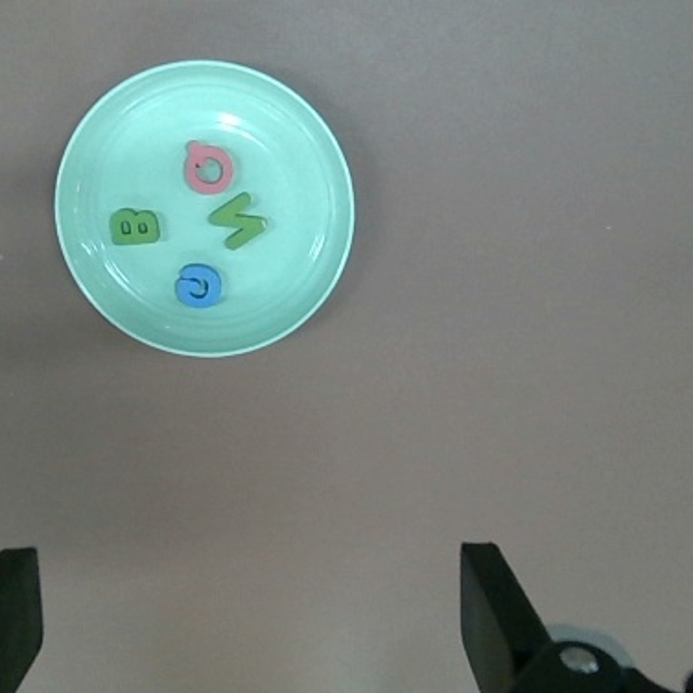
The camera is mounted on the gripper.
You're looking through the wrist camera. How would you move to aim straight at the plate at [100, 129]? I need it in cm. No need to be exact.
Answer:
12 centimeters left / 13 centimeters up.
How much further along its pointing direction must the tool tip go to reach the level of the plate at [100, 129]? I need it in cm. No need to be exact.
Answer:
Approximately 32 centimeters.
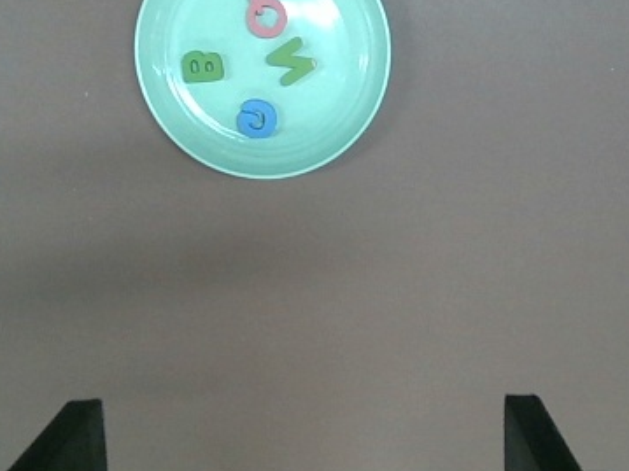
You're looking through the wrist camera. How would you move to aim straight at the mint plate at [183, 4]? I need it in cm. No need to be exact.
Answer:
12 centimeters left / 14 centimeters up.
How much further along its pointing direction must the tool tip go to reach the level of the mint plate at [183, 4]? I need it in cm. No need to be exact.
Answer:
Approximately 39 centimeters.
